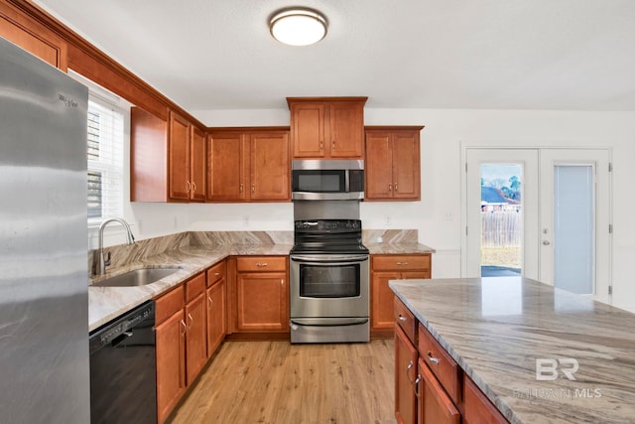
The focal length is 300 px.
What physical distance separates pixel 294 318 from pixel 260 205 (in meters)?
1.40

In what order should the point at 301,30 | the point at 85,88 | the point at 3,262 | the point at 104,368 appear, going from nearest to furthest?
the point at 3,262
the point at 85,88
the point at 104,368
the point at 301,30

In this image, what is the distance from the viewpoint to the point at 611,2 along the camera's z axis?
177cm

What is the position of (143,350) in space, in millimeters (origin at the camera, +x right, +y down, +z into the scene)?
(-885, 701, 1522)

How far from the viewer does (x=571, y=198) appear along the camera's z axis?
362cm

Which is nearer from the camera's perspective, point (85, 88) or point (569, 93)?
point (85, 88)

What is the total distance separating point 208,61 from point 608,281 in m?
5.00

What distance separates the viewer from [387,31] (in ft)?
6.57

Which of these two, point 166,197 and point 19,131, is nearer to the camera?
point 19,131

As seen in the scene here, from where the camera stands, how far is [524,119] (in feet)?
11.9

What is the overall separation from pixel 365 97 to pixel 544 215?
8.47ft

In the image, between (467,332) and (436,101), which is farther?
(436,101)

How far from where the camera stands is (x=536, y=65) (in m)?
2.52

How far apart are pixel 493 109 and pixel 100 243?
4.16m

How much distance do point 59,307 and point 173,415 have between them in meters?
1.56

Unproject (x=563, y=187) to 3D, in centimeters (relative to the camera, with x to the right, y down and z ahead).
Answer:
(297, -30, 362)

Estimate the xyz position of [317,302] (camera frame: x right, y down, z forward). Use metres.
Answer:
(0.00, 0.87, 2.89)

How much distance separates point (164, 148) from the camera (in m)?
2.47

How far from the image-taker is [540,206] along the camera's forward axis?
359 cm

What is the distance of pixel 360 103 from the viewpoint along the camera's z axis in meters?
3.17

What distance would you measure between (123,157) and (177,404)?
192 cm

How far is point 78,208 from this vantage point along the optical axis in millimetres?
875

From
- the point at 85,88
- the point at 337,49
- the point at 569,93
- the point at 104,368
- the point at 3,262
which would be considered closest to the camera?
the point at 3,262
